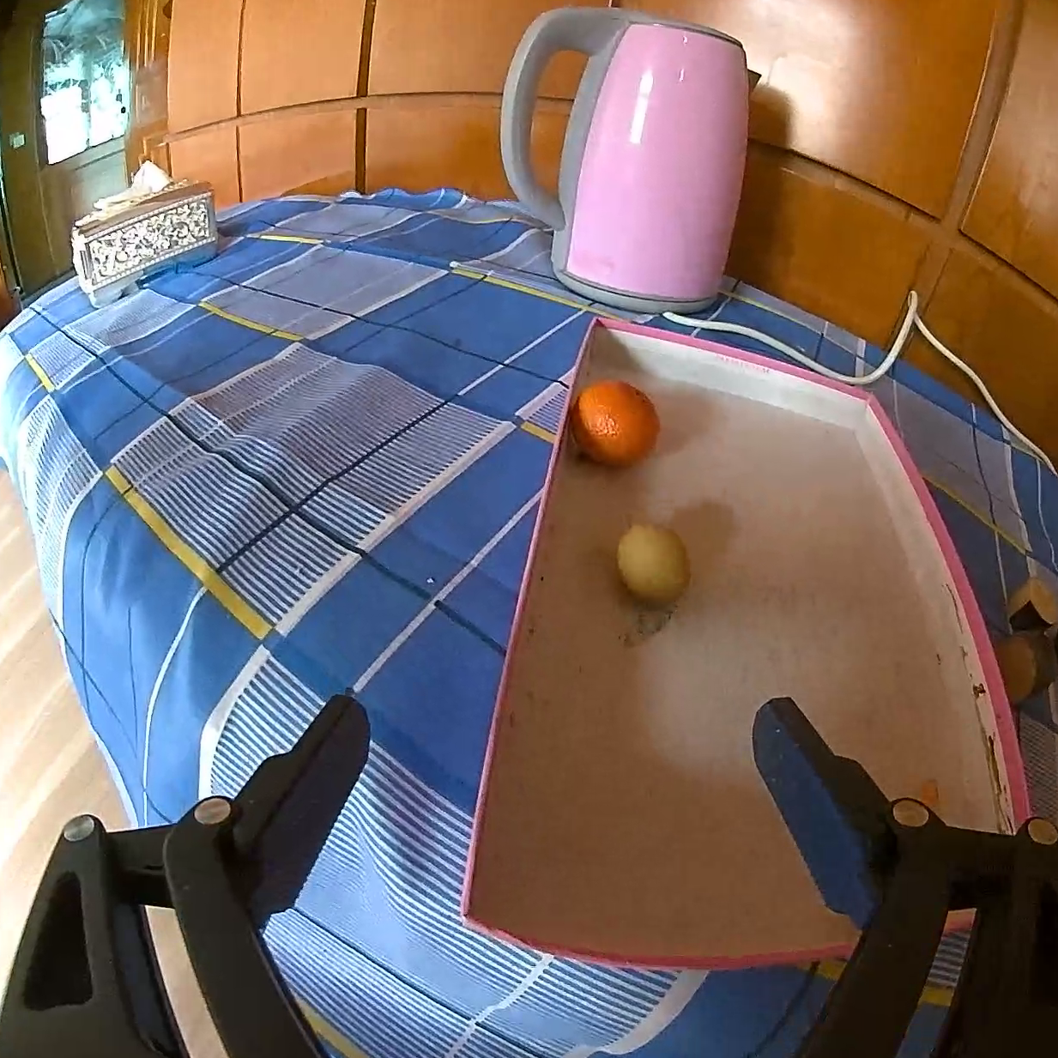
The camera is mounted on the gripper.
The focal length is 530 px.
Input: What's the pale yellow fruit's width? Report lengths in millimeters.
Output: 25 mm.
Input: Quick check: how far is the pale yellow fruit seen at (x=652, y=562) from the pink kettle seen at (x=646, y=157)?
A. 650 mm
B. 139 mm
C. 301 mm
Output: C.
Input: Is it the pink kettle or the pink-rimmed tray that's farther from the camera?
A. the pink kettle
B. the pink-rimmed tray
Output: A.
